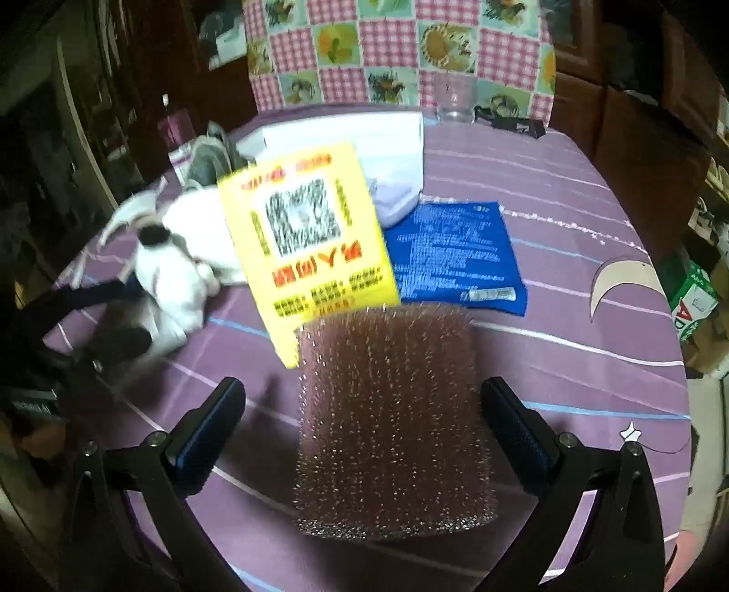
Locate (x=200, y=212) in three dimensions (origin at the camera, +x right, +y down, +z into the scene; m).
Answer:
(-0.112, -0.062, 0.167)

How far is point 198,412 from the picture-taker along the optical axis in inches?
3.00

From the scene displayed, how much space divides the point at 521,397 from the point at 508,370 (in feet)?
0.054

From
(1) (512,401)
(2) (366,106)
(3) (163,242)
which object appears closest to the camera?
(1) (512,401)

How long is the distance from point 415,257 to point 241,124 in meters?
0.872

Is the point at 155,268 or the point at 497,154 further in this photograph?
the point at 497,154

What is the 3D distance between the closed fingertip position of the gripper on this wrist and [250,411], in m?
0.063

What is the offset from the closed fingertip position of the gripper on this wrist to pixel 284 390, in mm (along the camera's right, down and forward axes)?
(-42, 11, 10)

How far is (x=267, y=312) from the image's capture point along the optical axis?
0.430 ft

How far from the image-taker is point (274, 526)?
92 mm

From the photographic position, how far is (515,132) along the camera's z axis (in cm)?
37.7

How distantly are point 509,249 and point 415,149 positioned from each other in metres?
0.218

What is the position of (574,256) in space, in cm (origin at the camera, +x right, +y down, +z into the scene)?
(17.0, -3.6, 17.4)

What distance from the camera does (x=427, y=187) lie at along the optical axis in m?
0.255

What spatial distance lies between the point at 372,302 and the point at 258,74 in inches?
31.40

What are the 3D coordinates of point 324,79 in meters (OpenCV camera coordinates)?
(-0.089, -0.543, 0.524)

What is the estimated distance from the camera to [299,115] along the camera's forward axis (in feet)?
1.928

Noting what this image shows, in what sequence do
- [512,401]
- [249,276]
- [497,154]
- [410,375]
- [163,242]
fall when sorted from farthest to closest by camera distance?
[497,154]
[163,242]
[249,276]
[410,375]
[512,401]

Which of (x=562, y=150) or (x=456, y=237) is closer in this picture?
(x=456, y=237)

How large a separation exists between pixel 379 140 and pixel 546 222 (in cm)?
26.6

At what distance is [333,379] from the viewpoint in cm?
10.6

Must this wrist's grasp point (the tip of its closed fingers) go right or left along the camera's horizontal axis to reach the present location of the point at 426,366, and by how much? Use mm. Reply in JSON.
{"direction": "right", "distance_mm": 25}

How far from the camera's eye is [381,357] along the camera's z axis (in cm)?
11.0

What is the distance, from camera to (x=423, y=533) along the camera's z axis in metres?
0.066

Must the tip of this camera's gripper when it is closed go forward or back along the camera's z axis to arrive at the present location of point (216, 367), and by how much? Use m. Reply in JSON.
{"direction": "forward", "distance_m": 0.023}

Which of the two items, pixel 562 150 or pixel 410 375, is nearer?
pixel 410 375
